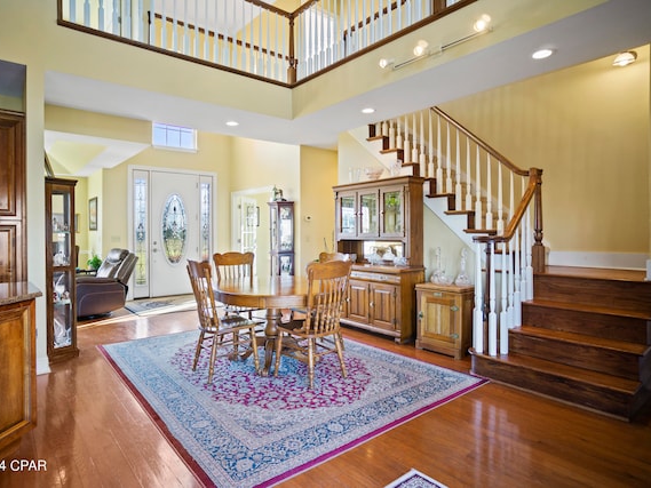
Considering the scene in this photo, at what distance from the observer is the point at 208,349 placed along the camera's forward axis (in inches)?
162

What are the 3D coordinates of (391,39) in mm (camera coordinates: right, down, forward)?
(643, -1982, 3738)

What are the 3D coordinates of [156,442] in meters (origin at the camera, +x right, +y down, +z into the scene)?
(-1.00, 1.18, 2.30)

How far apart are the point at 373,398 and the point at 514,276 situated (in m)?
1.84

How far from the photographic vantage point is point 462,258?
169 inches

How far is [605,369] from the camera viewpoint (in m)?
2.84

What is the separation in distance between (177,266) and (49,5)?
17.4 feet

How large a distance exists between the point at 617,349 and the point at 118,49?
16.3 feet

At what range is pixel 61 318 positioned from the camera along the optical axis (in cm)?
396

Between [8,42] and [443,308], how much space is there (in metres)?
4.54

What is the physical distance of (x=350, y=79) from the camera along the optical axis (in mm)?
4153

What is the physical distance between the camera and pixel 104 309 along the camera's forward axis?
571 cm

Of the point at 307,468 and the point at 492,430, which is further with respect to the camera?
the point at 492,430

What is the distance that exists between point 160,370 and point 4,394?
1.41 metres

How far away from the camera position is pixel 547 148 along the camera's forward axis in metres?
4.70

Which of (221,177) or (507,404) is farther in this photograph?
(221,177)

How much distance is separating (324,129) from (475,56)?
2.60 metres

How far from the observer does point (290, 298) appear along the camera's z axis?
9.98ft

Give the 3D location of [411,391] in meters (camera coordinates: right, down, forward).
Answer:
(0.67, 1.15, 3.00)

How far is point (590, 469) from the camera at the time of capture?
1.99 meters

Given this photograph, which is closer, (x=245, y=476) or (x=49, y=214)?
(x=245, y=476)

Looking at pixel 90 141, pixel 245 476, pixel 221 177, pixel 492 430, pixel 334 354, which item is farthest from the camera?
pixel 221 177

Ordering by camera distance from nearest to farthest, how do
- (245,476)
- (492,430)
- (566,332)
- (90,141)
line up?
(245,476) → (492,430) → (566,332) → (90,141)
